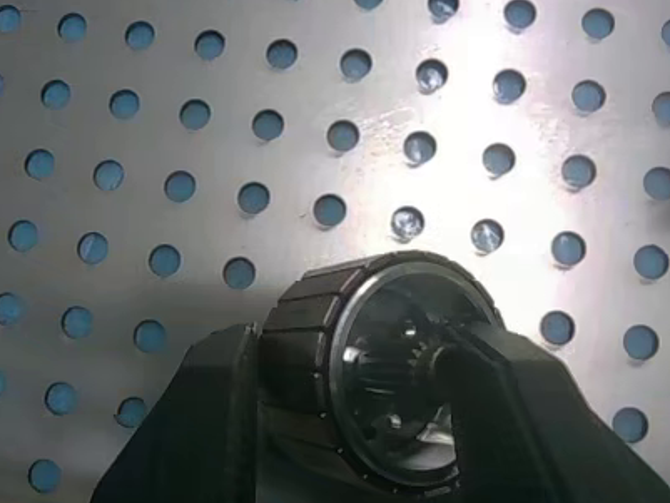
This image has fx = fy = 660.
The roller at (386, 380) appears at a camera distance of 4.3 in.
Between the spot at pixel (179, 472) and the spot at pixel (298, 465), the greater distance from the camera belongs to the spot at pixel (298, 465).
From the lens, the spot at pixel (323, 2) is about 5.4 in away.
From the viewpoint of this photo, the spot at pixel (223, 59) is 5.3 in away.
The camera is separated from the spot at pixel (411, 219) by 5.1 in.
